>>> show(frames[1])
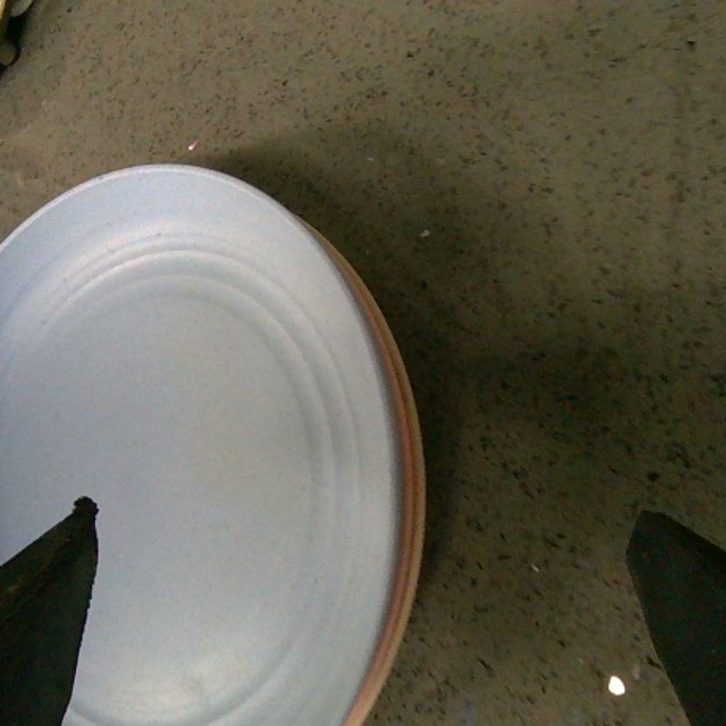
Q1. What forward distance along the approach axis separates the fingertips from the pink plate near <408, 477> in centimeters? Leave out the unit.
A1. 5.5

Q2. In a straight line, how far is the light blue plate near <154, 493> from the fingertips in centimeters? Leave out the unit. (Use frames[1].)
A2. 13.7

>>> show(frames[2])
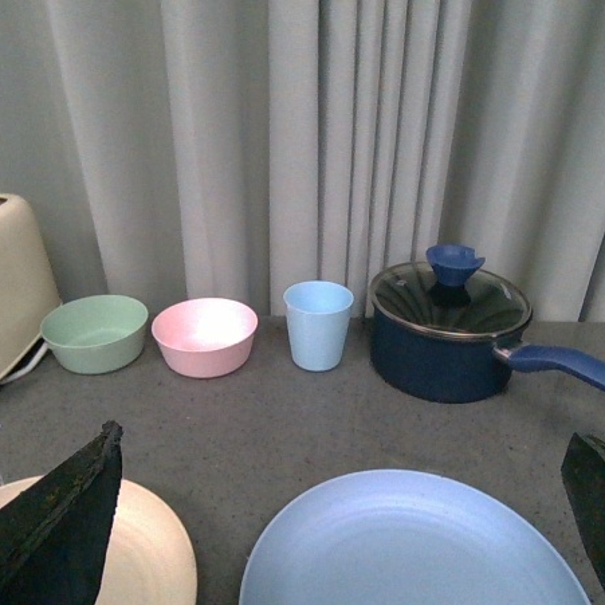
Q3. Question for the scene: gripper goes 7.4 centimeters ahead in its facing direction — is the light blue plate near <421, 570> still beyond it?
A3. Yes.

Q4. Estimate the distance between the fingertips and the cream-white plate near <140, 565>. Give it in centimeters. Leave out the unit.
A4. 33.1

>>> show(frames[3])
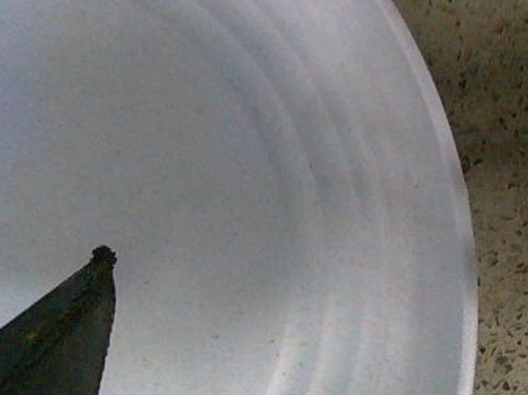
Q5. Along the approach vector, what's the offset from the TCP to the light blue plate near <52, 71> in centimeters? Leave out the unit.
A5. 5.8

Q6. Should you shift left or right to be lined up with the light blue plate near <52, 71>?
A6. left

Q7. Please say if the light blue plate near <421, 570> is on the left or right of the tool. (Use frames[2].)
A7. right

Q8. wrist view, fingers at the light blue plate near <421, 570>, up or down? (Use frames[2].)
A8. down

